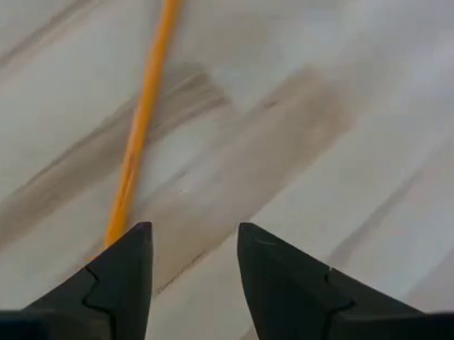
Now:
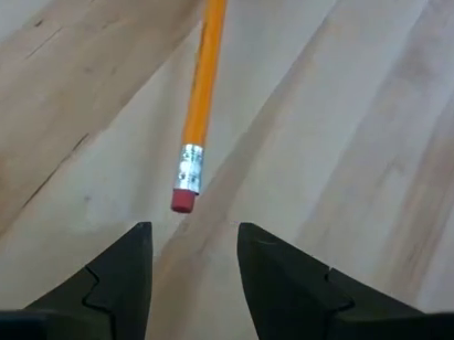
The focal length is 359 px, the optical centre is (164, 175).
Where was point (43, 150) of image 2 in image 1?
[171, 261]
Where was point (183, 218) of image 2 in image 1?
hidden
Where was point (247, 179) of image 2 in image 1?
hidden
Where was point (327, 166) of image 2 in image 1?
hidden
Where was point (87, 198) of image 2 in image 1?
[193, 296]
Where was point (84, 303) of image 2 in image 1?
on the gripper
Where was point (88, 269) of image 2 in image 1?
on the gripper
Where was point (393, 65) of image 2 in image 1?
out of view
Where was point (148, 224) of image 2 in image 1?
on the gripper
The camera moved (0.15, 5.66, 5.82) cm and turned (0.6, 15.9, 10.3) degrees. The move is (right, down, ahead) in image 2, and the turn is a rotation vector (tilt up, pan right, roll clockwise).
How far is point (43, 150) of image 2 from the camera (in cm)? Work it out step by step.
Match in image 1: (171, 261)
Lens distortion: small
Corrected for the turn = (171, 261) rotated by (-0.6, -15.9, -10.3) degrees = (86, 274)
Shift in y = 274 - 150 = 124 px
Pixels from centre = 274 - 175 = 99 px
Depth = (focal length * move down - pixels from centre * move ahead) / shift = (359 * 5.66 - 99 * 5.82) / 124 = (2031.94 - 576.18) / 124 = 1455.76 / 124 = 11.7 cm
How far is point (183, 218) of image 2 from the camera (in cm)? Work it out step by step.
Match in image 1: hidden, so can't triangulate
Estimated depth ≈ 13.4 cm
